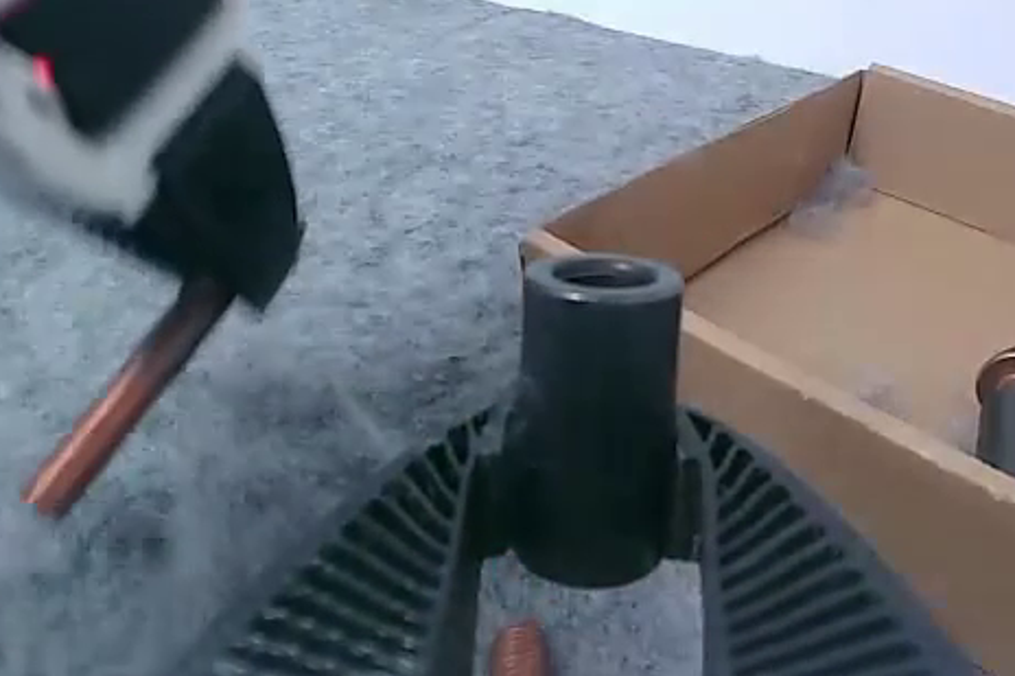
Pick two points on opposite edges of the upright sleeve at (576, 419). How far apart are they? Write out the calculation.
Real span ≈ 1.9 cm
Endpoints: (507, 418), (673, 422)
Apparent span = √((673 − 507)² + (422 − 418)²) = 166 px
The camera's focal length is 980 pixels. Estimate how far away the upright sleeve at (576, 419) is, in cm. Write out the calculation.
Distance = focal length × real span ÷ apparent span = 980 × 1.9 ÷ 166 = 11.2 cm
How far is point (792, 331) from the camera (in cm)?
26.1
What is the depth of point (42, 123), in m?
0.126
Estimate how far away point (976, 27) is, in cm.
42.5
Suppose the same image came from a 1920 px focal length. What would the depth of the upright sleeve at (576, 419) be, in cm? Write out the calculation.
Distance = focal length × real span ÷ apparent span = 1920 × 1.9 ÷ 166 = 22.0 cm
